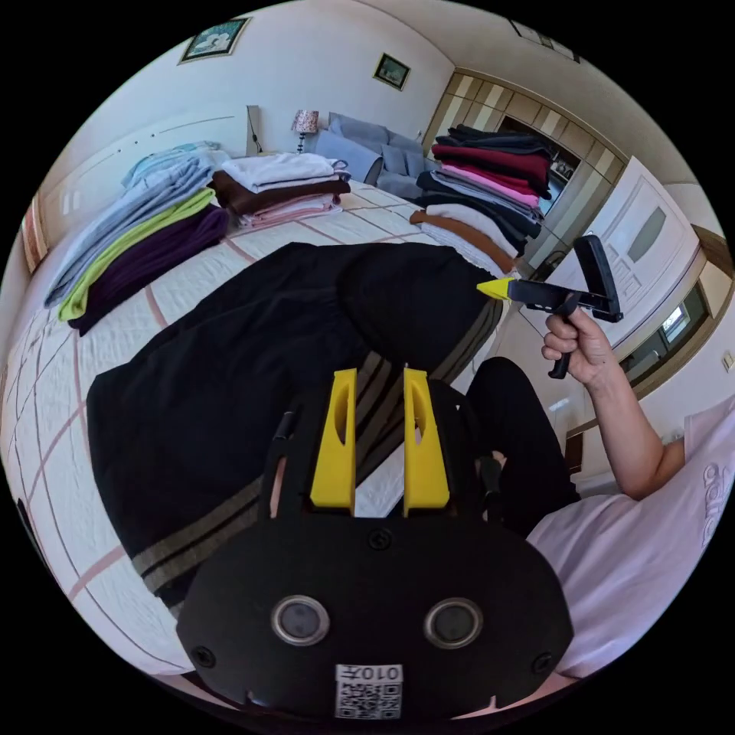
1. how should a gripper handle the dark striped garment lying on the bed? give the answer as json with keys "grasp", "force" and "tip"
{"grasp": "pinch the fabric at an edge or corner", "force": "gentle but firm enough that the cloth doesn't slip", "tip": "lift slowly and smooth out wrinkles before folding"}
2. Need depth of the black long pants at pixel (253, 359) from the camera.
About 274 mm
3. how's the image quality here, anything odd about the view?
it's fairly clear and well lit, but the fisheye lens bends everything and leaves black corners around the round view.
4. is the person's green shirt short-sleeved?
the shirt isn't green, it's a pale pinkish or lilac colour, and yes, it looks short-sleeved.
